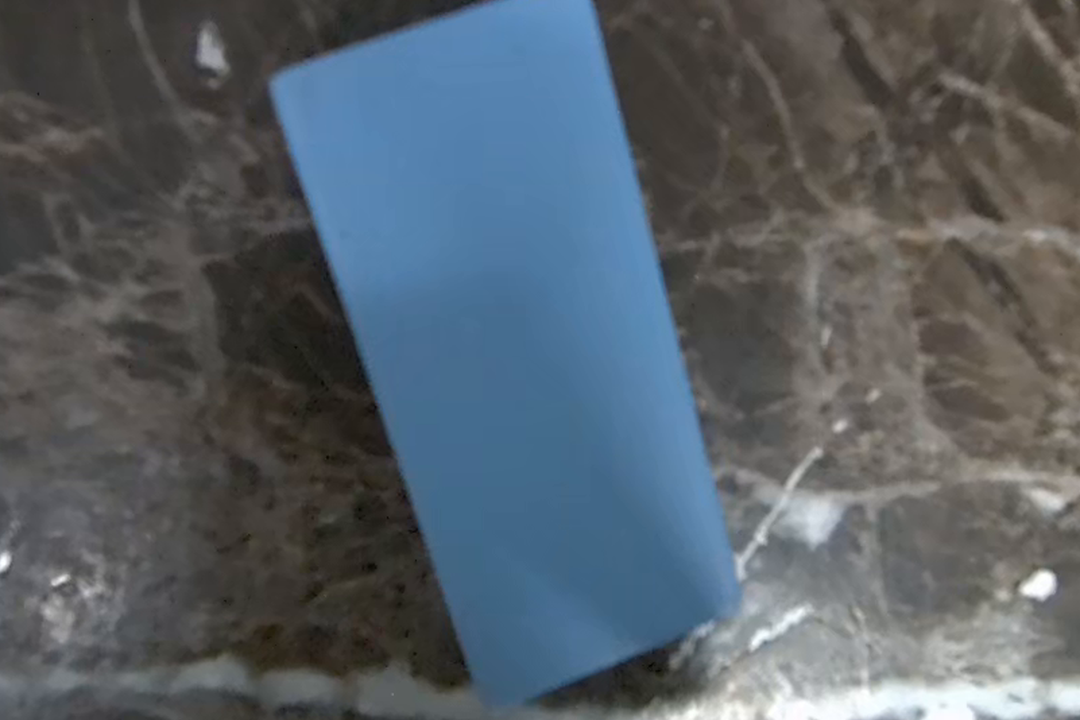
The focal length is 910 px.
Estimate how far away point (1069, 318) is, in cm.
11.0
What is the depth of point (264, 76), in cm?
8.9
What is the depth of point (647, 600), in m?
0.09
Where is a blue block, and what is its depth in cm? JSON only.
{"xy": [456, 128], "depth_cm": 8.0}
